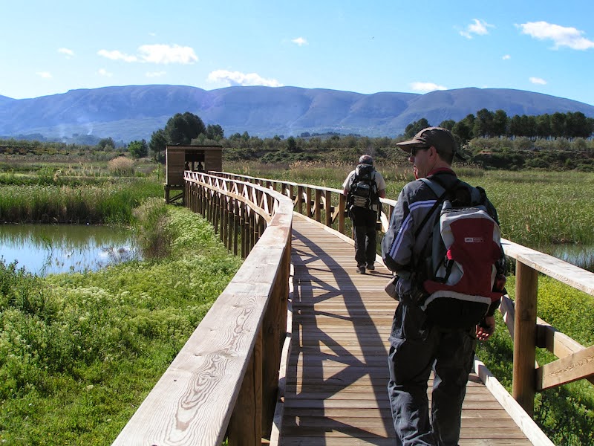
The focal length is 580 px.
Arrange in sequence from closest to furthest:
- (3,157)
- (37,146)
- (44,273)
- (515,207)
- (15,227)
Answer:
(44,273) < (515,207) < (15,227) < (3,157) < (37,146)

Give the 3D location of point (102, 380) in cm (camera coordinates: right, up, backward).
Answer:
(-198, -161, -594)

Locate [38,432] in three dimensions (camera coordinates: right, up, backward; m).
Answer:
(-2.16, -1.75, -4.86)

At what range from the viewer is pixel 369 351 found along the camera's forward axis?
4.81 meters

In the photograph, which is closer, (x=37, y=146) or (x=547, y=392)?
(x=547, y=392)

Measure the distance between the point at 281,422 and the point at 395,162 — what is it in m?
50.4

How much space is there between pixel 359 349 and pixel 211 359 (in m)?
3.29

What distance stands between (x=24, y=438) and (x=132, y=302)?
4.07 m

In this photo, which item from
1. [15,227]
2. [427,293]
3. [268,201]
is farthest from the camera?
[15,227]

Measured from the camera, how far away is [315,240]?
1057cm

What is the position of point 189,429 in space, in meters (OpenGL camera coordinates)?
(-0.25, -0.48, -1.34)

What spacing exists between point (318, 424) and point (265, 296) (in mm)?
1437

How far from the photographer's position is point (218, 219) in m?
20.5

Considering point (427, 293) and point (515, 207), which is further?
point (515, 207)

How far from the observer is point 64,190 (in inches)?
1019

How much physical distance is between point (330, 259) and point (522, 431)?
17.7ft

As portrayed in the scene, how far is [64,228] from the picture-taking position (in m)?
23.4

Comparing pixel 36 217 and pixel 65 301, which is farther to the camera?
pixel 36 217

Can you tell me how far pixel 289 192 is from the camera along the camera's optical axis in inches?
635

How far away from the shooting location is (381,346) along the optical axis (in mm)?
4934

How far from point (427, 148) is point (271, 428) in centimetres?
183

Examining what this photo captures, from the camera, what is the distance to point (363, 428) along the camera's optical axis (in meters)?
3.46

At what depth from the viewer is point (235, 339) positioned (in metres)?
1.90
